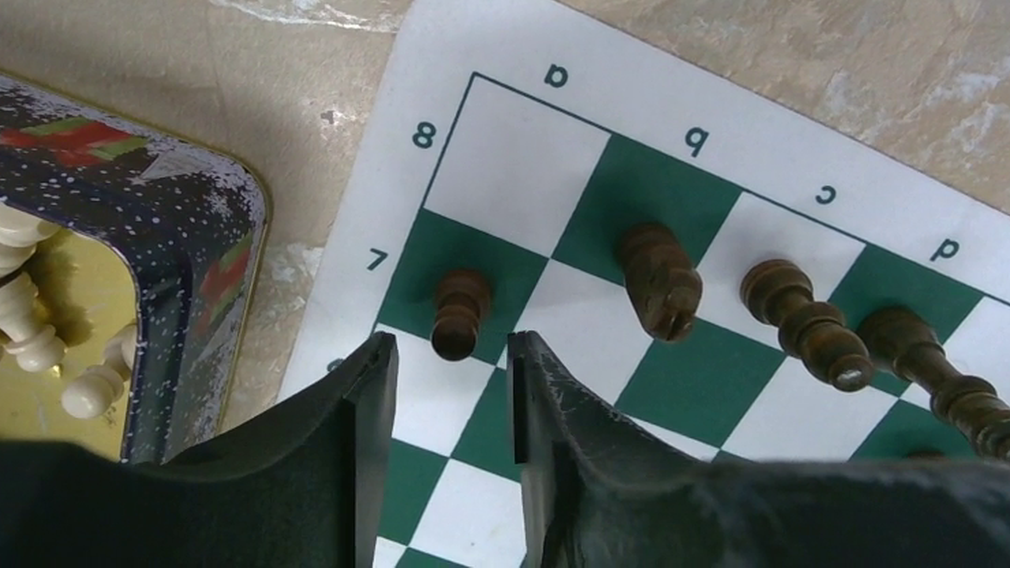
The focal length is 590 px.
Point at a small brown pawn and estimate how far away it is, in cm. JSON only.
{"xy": [463, 288], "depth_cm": 15.3}
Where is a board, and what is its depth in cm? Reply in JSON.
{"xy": [556, 137], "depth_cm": 14.6}
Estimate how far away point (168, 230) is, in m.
0.114
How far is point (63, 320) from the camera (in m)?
0.168
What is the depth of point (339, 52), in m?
0.142
